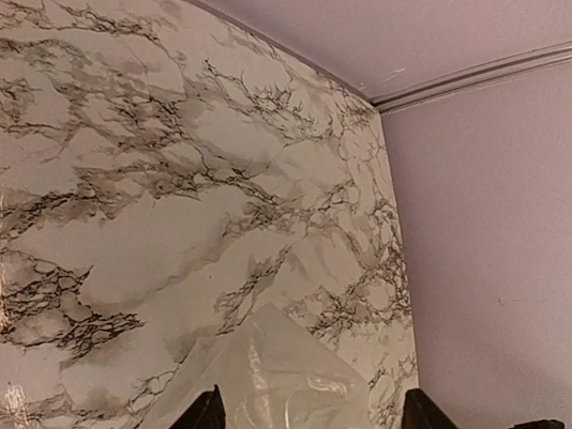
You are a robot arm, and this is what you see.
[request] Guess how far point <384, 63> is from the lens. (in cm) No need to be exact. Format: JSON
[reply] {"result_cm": 59}
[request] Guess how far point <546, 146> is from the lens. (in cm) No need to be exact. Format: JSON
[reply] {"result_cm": 55}
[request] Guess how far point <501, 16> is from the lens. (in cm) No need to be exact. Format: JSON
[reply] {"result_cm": 44}
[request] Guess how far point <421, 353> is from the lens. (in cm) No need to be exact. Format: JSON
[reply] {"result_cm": 69}
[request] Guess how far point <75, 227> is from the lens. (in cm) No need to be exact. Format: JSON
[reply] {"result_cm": 22}
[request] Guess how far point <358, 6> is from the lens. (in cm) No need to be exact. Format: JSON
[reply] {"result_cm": 43}
